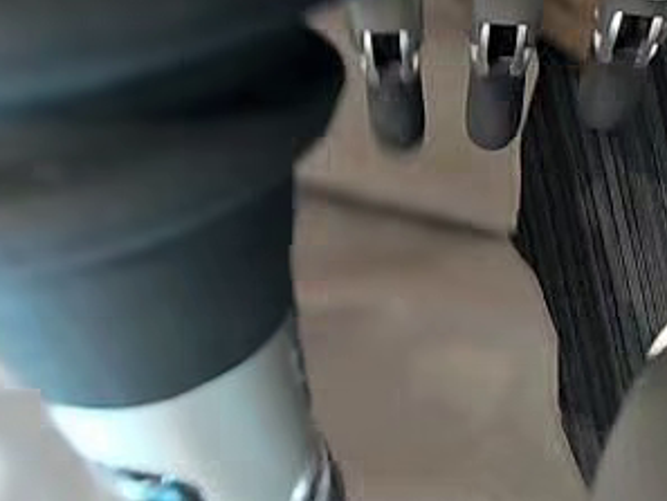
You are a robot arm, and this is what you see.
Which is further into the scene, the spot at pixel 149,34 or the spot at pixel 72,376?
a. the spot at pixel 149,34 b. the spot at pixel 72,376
b
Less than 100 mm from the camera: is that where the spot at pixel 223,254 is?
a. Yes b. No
a
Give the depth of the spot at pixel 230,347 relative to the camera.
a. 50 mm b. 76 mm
b
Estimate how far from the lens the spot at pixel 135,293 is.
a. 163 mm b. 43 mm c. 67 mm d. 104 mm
c
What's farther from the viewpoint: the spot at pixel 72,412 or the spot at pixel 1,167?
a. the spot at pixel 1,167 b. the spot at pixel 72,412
b
